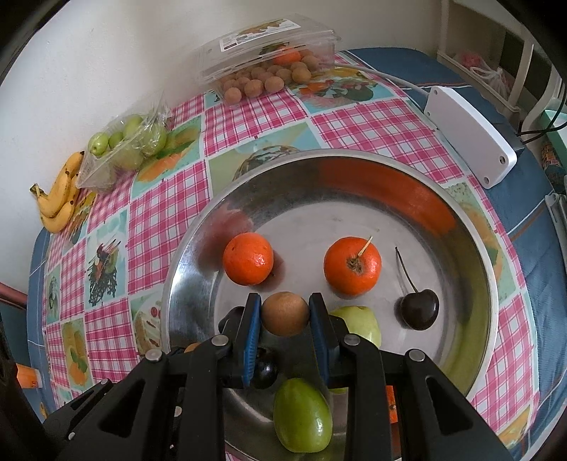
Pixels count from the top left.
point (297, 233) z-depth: 17 centimetres
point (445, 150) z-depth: 16 centimetres
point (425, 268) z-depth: 13 centimetres
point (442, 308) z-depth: 12 centimetres
